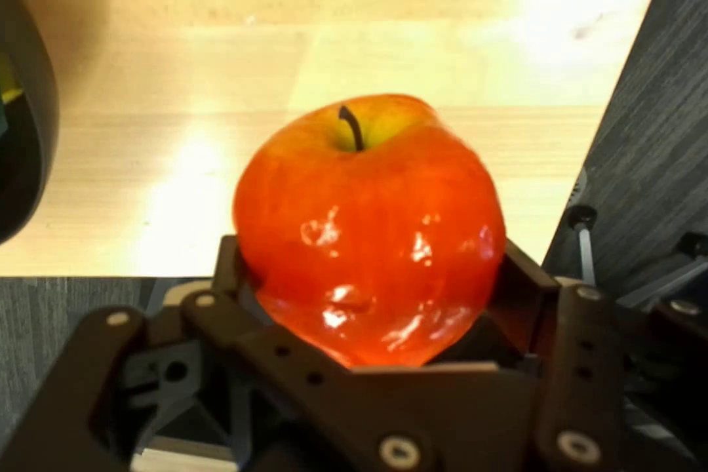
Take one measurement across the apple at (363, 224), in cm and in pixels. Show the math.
Real size ≈ 8.2 cm
Endpoints: (275, 134), (467, 331)
Size in the image = √((467 − 275)² + (331 − 134)²) = 275 px
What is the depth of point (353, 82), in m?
0.257
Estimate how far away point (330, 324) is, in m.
0.131
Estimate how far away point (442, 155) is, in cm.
13.0
